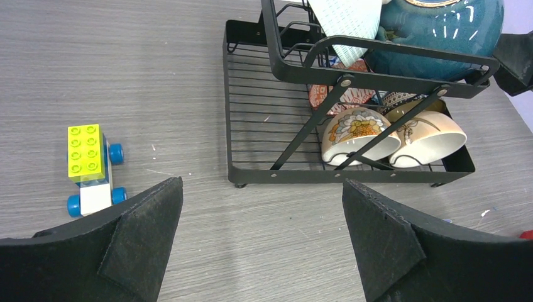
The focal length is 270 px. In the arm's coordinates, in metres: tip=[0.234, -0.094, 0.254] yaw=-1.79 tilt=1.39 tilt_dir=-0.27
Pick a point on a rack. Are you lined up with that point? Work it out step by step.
Rack: at (276, 56)
Where the gripper would land if it went straight down: (216, 254)
Gap right in the picture ≈ 0.009 m
Gap up in the picture ≈ 0.099 m
Picture right, in the arm's axes = (cos(yaw), sin(yaw)) = (cos(-1.79), sin(-1.79)) = (-0.217, -0.976)
Picture up, in the arm's axes = (-sin(yaw), cos(yaw)) = (0.976, -0.217)
Move = gap right × picture right + gap up × picture up = 0.009 × (-0.217, -0.976) + 0.099 × (0.976, -0.217) = (0.095, -0.030) m
New position = tip + move = (0.234, -0.094) + (0.095, -0.030) = (0.329, -0.124) m
Distance to move = √(0.095² + (-0.030)²) = 0.100 m
Lined up (within 0.02 m)? 0.100 ≥ 0.02, so no
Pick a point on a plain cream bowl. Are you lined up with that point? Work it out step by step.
Plain cream bowl: at (432, 134)
Where the gripper would land if it went straight down: (216, 254)
Gap right in the picture ≈ 0.286 m
Gap up in the picture ≈ 0.158 m
Picture right, in the arm's axes = (cos(yaw), sin(yaw)) = (cos(-1.79), sin(-1.79)) = (-0.217, -0.976)
Picture up, in the arm's axes = (-sin(yaw), cos(yaw)) = (0.976, -0.217)
Move = gap right × picture right + gap up × picture up = 0.286 × (-0.217, -0.976) + 0.158 × (0.976, -0.217) = (0.092, -0.313) m
New position = tip + move = (0.234, -0.094) + (0.092, -0.313) = (0.326, -0.407) m
Distance to move = √(0.092² + (-0.313)²) = 0.326 m
Lined up (within 0.02 m)? 0.326 ≥ 0.02, so no
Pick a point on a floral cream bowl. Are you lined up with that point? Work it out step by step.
Floral cream bowl: at (357, 124)
Where the gripper would land if it went straight down: (216, 254)
Gap right in the picture ≈ 0.166 m
Gap up in the picture ≈ 0.158 m
Picture right, in the arm's axes = (cos(yaw), sin(yaw)) = (cos(-1.79), sin(-1.79)) = (-0.217, -0.976)
Picture up, in the arm's axes = (-sin(yaw), cos(yaw)) = (0.976, -0.217)
Move = gap right × picture right + gap up × picture up = 0.166 × (-0.217, -0.976) + 0.158 × (0.976, -0.217) = (0.118, -0.196) m
New position = tip + move = (0.234, -0.094) + (0.118, -0.196) = (0.352, -0.290) m
Distance to move = √(0.118² + (-0.196)²) = 0.229 m
Lined up (within 0.02 m)? 0.229 ≥ 0.02, so no
